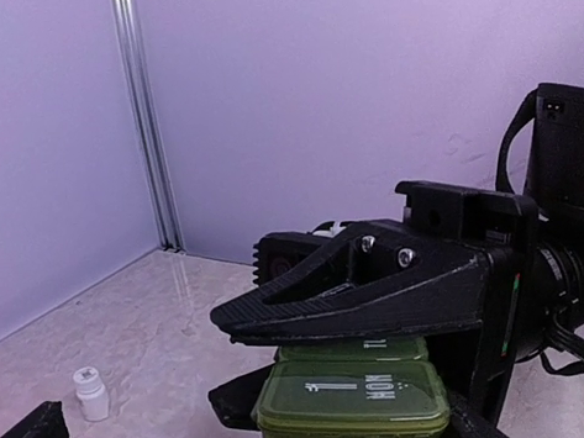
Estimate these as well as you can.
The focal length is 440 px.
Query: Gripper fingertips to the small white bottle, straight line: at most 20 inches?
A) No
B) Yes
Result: B)
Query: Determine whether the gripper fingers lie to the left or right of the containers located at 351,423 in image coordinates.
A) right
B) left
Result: B)
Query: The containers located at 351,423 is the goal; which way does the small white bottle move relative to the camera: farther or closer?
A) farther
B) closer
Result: B)
